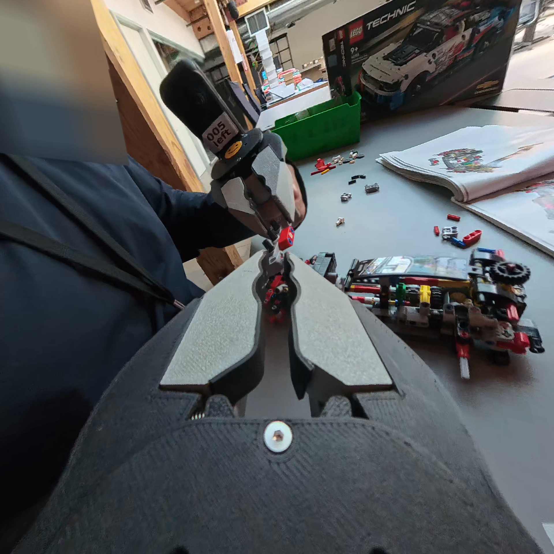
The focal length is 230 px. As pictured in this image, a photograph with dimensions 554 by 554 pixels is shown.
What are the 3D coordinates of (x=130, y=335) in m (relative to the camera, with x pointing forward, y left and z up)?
(0.237, 0.149, -0.059)

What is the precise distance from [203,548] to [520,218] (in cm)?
37.6

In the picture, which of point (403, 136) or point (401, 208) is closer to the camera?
point (401, 208)

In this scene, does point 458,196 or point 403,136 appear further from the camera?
point 403,136

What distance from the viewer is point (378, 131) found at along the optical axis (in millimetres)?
695

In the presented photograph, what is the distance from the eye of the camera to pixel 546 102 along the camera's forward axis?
0.474m

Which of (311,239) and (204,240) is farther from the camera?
(204,240)

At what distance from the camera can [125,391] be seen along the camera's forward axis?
0.203 feet

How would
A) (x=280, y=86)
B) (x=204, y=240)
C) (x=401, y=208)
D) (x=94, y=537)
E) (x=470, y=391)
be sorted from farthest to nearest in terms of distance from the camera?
(x=280, y=86)
(x=204, y=240)
(x=401, y=208)
(x=470, y=391)
(x=94, y=537)

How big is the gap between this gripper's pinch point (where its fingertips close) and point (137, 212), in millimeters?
245

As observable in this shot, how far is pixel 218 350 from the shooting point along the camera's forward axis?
7.3 cm

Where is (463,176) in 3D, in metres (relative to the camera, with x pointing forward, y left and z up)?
(0.321, -0.258, 0.139)

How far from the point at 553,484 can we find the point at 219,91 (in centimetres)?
470.2

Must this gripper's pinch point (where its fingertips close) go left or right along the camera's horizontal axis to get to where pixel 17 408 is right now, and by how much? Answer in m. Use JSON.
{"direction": "left", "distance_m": 0.172}

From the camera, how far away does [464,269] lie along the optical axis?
174mm

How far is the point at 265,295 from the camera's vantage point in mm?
268

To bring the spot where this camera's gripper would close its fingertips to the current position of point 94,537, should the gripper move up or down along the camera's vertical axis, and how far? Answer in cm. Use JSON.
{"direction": "down", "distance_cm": 5.6}

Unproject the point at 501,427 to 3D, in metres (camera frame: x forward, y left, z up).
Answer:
(0.145, -0.140, -0.094)

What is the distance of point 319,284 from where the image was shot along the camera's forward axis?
10.5cm

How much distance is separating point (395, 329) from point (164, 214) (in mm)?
403

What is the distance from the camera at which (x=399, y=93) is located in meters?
0.710

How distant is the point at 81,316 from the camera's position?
0.201 meters

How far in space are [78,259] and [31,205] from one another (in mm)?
53

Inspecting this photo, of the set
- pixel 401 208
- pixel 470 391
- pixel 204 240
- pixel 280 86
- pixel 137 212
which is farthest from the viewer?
pixel 280 86

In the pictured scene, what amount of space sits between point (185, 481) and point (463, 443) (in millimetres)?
60

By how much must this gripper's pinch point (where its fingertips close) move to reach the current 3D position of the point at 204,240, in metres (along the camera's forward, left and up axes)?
(0.294, 0.140, 0.057)

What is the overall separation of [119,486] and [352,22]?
3.272ft
